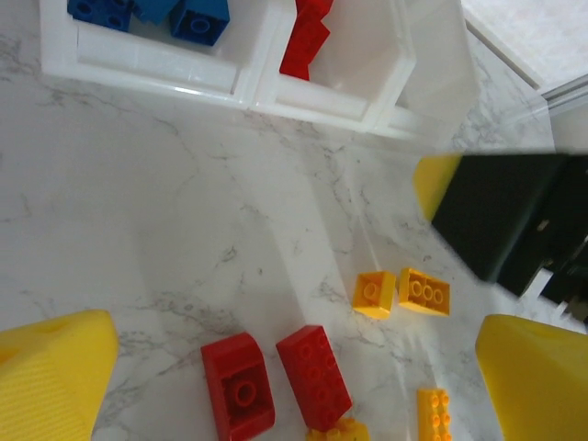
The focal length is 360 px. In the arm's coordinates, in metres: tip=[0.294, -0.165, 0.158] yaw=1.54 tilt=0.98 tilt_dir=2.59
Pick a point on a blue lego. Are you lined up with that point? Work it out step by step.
Blue lego: at (198, 20)
Going straight down, the gripper lands at: (147, 325)
Gap right in the image ≈ 0.001 m
Gap up in the image ≈ 0.202 m
Image right, in the arm's axes = (cos(yaw), sin(yaw)) = (cos(1.54), sin(1.54)) = (0.031, 1.000)
Image up, in the arm's axes = (-sin(yaw), cos(yaw)) = (-1.000, 0.031)
Move = gap right * image right + gap up * image up = 0.001 * (0.031, 1.000) + 0.202 * (-1.000, 0.031) = (-0.202, 0.007) m
Goal = tip + move = (0.294, -0.165) + (-0.202, 0.007) = (0.092, -0.158) m
Distance to move = sqrt((-0.202)^2 + 0.007^2) = 0.202 m
Lined up (within 0.02 m)? 0.202 >= 0.02, so no
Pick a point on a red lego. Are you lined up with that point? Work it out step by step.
Red lego: at (243, 411)
Going straight down, the gripper lands at: (147, 325)
Gap right in the image ≈ 0.055 m
Gap up in the image ≈ -0.047 m
Image right, in the arm's axes = (cos(yaw), sin(yaw)) = (cos(1.54), sin(1.54)) = (0.031, 1.000)
Image up, in the arm's axes = (-sin(yaw), cos(yaw)) = (-1.000, 0.031)
Move = gap right * image right + gap up * image up = 0.055 * (0.031, 1.000) + (-0.047) * (-1.000, 0.031) = (0.049, 0.054) m
Goal = tip + move = (0.294, -0.165) + (0.049, 0.054) = (0.343, -0.111) m
Distance to move = sqrt(0.049^2 + 0.054^2) = 0.073 m
Lined up (within 0.02 m)? 0.073 >= 0.02, so no
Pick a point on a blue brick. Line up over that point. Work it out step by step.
Blue brick: at (153, 14)
Going straight down, the gripper lands at: (147, 325)
Gap right in the image ≈ -0.029 m
Gap up in the image ≈ 0.189 m
Image right, in the arm's axes = (cos(yaw), sin(yaw)) = (cos(1.54), sin(1.54)) = (0.031, 1.000)
Image up, in the arm's axes = (-sin(yaw), cos(yaw)) = (-1.000, 0.031)
Move = gap right * image right + gap up * image up = -0.029 * (0.031, 1.000) + 0.189 * (-1.000, 0.031) = (-0.190, -0.023) m
Goal = tip + move = (0.294, -0.165) + (-0.190, -0.023) = (0.104, -0.188) m
Distance to move = sqrt((-0.190)^2 + (-0.023)^2) = 0.191 m
Lined up already (within 0.02 m)? 0.191 >= 0.02, so no
